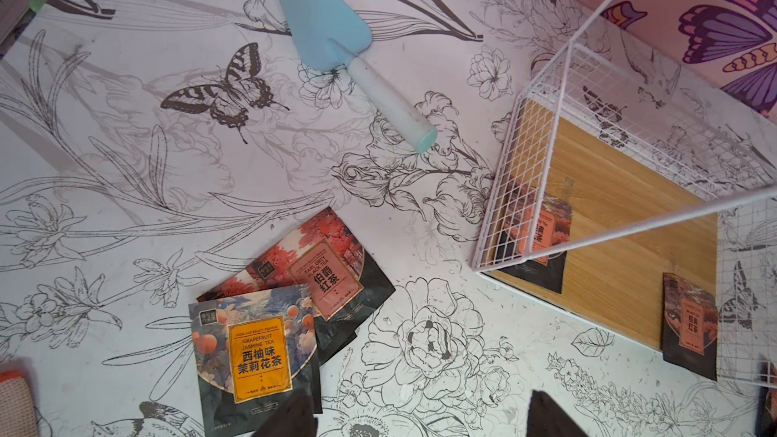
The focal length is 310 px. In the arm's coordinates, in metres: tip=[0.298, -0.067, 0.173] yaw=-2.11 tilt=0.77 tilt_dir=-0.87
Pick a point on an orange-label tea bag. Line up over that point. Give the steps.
Orange-label tea bag: pixel (256, 339)
Going straight down, the gripper lands at: (360, 353)
Gap right in the picture ≈ -0.075 m
Gap up in the picture ≈ 0.012 m
Picture right, in the arm's axes = (cos(yaw), sin(yaw)) = (cos(-2.11), sin(-2.11)) = (-0.513, -0.858)
Picture up, in the arm's axes = (-sin(yaw), cos(yaw)) = (0.858, -0.513)
Move = gap right × picture right + gap up × picture up = -0.075 × (-0.513, -0.858) + 0.012 × (0.858, -0.513) = (0.049, 0.058) m
Target = tip + move = (0.298, -0.067) + (0.049, 0.058) = (0.347, -0.009) m
Distance to move = √(0.049² + 0.058²) = 0.076 m
Already lined up (within 0.02 m)? 0.076 ≥ 0.02, so no
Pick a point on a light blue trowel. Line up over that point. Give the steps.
Light blue trowel: pixel (332, 36)
Going straight down, the gripper lands at: (360, 353)
Gap right in the picture ≈ -0.039 m
Gap up in the picture ≈ 0.270 m
Picture right, in the arm's axes = (cos(yaw), sin(yaw)) = (cos(-2.11), sin(-2.11)) = (-0.513, -0.858)
Picture up, in the arm's axes = (-sin(yaw), cos(yaw)) = (0.858, -0.513)
Move = gap right × picture right + gap up × picture up = -0.039 × (-0.513, -0.858) + 0.270 × (0.858, -0.513) = (0.252, -0.105) m
Target = tip + move = (0.298, -0.067) + (0.252, -0.105) = (0.550, -0.172) m
Distance to move = √(0.252² + (-0.105)²) = 0.273 m
Already lined up (within 0.02 m)? 0.273 ≥ 0.02, so no
